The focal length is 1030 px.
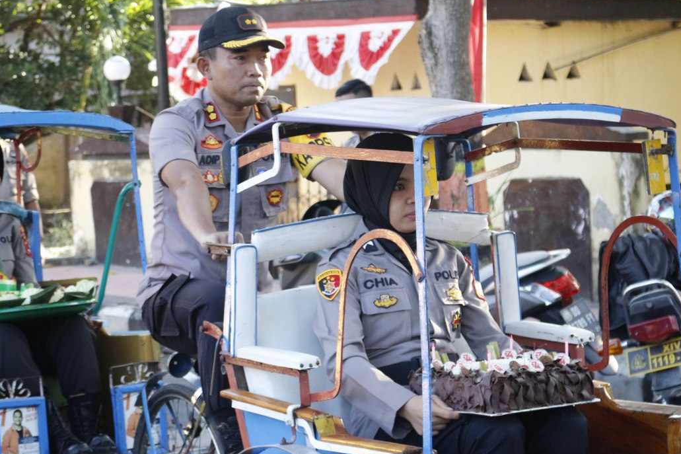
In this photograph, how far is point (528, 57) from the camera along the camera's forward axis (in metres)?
12.1

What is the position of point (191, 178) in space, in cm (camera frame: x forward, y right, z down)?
(367, -53, -17)

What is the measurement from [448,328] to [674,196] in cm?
83

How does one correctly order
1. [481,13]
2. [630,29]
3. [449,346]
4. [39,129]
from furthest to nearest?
[630,29], [481,13], [39,129], [449,346]

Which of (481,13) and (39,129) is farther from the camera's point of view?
(481,13)

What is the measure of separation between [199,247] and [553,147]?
136 cm

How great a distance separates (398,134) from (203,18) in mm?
10628

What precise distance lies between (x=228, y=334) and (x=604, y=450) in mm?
1316

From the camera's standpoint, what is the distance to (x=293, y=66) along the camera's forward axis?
1411 centimetres

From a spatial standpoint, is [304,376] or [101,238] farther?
[101,238]

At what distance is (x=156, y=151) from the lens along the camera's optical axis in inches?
150

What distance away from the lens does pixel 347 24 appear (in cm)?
1214

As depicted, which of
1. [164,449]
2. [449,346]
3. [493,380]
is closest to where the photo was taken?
[493,380]

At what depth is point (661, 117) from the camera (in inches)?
117

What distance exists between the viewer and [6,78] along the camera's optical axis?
59.5ft

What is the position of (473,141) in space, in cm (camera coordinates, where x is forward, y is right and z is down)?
(672, 87, -56)

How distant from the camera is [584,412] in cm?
355

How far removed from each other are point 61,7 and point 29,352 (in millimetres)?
15336

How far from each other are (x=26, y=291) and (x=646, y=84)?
9.53 metres

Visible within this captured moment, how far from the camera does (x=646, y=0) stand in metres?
11.5

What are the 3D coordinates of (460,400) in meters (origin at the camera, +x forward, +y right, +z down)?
(2.82, 0.33, 0.47)

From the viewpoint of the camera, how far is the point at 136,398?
4635mm

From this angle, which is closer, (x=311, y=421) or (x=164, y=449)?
(x=311, y=421)
